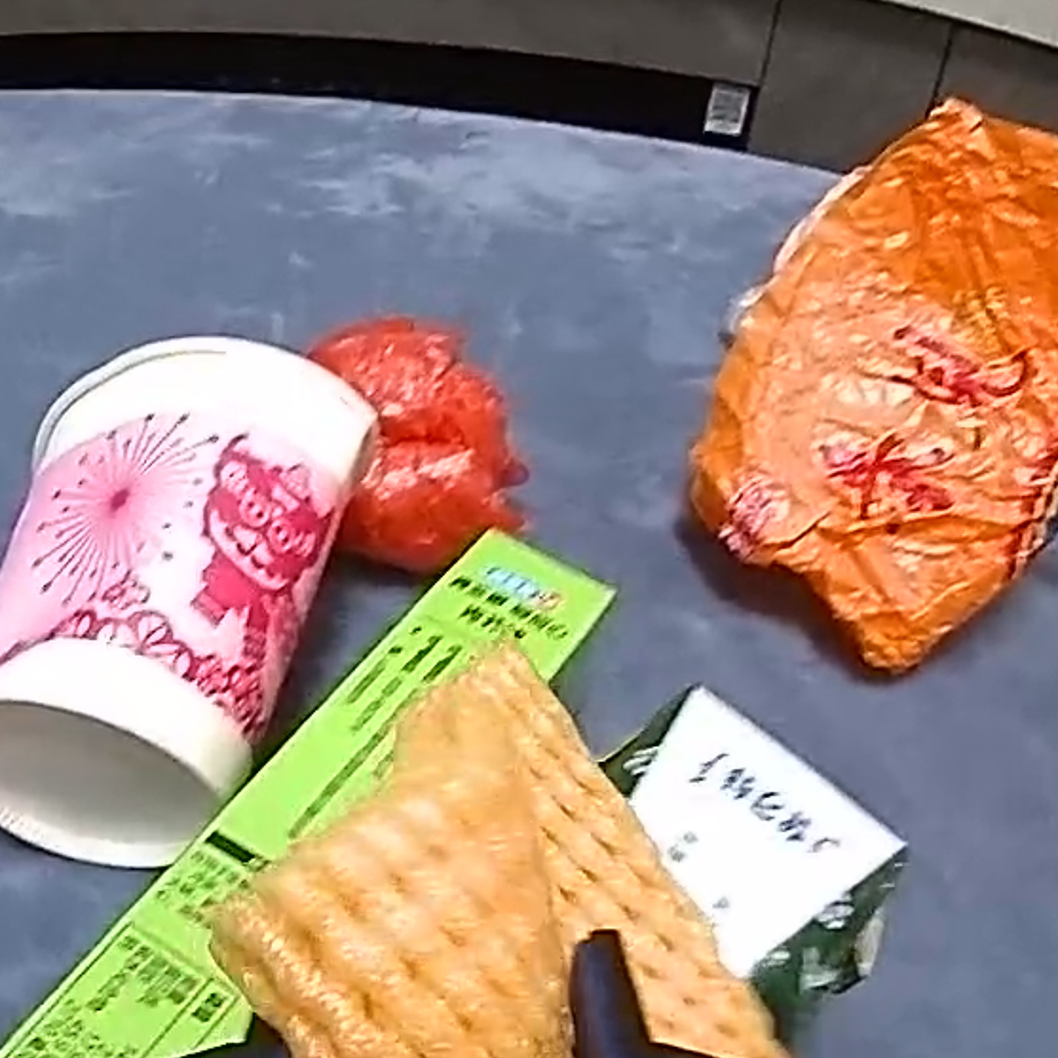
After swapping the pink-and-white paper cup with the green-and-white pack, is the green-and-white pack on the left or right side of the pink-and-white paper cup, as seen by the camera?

left

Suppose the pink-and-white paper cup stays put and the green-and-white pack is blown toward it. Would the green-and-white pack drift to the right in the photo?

no

